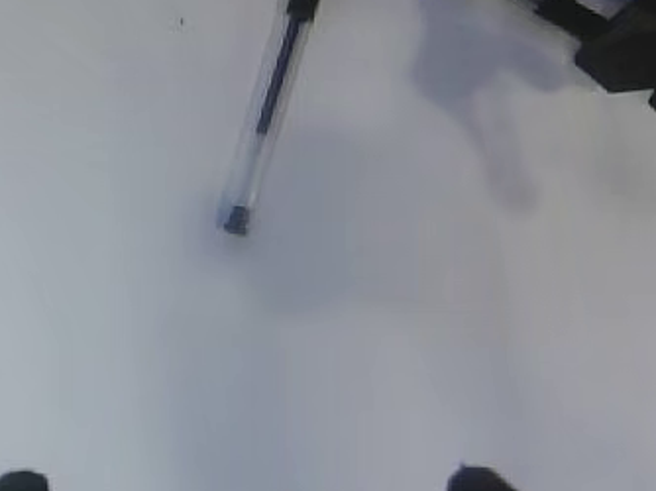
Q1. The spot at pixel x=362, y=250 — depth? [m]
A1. 0.350 m, roughly.

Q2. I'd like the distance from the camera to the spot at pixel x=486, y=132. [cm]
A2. 37.0 cm or so.

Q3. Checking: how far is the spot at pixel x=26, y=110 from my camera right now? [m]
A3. It's about 0.325 m away.

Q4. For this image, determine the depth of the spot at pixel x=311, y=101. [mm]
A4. About 353 mm from the camera.

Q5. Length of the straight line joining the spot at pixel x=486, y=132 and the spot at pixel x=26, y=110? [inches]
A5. Looks like 6.6 in.

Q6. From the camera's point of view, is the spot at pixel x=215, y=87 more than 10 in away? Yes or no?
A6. yes

